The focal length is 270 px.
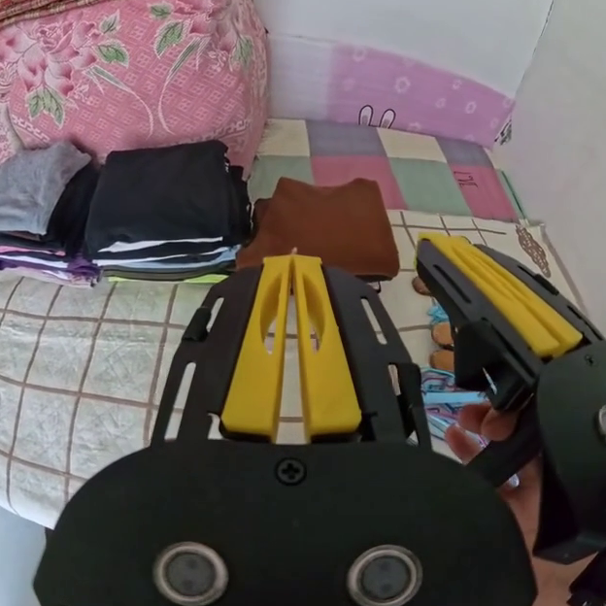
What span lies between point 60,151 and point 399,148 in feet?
5.01

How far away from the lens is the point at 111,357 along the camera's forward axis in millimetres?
633

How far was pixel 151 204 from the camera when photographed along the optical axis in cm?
50.8

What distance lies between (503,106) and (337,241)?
5.493ft

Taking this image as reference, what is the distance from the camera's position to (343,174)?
3.648ft

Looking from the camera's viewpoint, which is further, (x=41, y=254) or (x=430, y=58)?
(x=430, y=58)

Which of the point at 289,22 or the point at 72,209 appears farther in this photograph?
the point at 289,22

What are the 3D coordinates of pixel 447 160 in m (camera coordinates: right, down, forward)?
(0.846, -0.776, 1.294)

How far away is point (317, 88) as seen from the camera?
113.8 centimetres

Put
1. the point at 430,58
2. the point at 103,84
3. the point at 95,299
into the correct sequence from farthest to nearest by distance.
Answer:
1. the point at 430,58
2. the point at 95,299
3. the point at 103,84

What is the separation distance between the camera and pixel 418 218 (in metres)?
1.06

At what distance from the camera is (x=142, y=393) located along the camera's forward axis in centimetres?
60.7

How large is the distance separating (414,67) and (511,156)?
2.855 ft

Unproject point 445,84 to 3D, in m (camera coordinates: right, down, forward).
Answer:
(0.844, -1.178, 1.089)

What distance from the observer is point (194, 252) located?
1.895ft

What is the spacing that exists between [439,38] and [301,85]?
0.83 meters

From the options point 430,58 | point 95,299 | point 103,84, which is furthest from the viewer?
point 430,58

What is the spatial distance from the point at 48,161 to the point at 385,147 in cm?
148.1

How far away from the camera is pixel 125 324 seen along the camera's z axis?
68.4 centimetres

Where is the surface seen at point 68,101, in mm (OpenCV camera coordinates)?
(-716, -586, 469)

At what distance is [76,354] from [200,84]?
0.85m

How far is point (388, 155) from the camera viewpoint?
1.23m

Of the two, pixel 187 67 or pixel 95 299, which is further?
pixel 95 299
